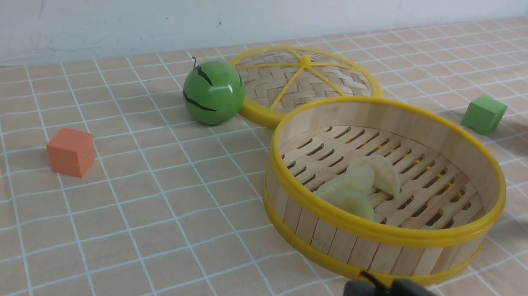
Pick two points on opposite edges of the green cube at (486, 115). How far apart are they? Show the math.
True size ≈ 4.7 cm
Opposite edges: (467, 106), (499, 122)
Size in pixels = √((499 − 467)² + (122 − 106)²) = 36 px
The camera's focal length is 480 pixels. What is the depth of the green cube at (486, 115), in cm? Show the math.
Distance from the camera = focal length × true size ÷ size in pixels = 480 × 4.7 ÷ 36 = 62.7 cm
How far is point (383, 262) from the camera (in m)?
0.406
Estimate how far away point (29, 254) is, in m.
0.429
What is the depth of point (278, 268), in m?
0.438
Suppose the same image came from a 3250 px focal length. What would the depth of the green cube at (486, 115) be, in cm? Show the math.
Distance from the camera = focal length × true size ÷ size in pixels = 3250 × 4.7 ÷ 36 = 424.3 cm
